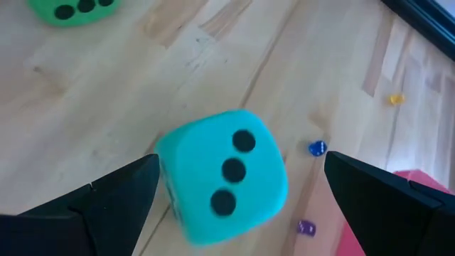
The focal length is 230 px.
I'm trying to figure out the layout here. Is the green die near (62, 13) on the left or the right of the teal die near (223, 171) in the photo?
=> Left
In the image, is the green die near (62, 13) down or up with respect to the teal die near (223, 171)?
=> Up
